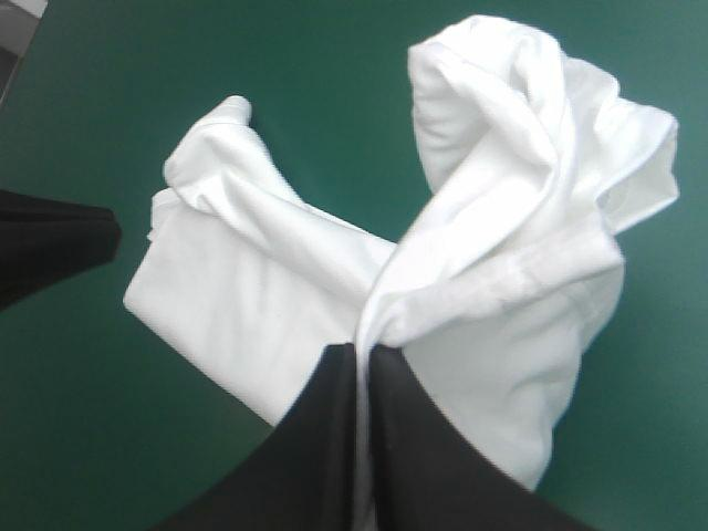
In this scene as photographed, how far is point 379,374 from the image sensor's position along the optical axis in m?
0.102

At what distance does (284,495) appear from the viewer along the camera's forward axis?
0.218ft

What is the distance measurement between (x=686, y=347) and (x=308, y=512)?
266 mm

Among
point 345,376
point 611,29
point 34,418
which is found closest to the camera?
point 345,376

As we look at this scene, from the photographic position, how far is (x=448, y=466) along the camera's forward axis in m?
0.074

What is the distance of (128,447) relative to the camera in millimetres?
429

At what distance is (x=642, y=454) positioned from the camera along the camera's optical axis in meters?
0.265

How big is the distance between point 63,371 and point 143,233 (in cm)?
14.1

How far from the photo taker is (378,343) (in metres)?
0.121

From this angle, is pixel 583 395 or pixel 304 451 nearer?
pixel 304 451

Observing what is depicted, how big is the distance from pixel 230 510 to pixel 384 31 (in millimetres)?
404

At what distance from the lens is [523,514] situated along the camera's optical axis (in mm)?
61

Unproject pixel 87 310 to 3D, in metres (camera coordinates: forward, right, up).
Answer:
(0.495, -0.238, -0.064)

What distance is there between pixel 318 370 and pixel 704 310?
0.243 metres

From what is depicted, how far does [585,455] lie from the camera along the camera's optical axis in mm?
276

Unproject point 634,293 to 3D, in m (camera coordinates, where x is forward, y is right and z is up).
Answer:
(0.285, 0.146, -0.028)

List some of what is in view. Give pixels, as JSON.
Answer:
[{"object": "cloth", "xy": [498, 220]}]

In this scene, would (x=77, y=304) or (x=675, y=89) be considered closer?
(x=675, y=89)
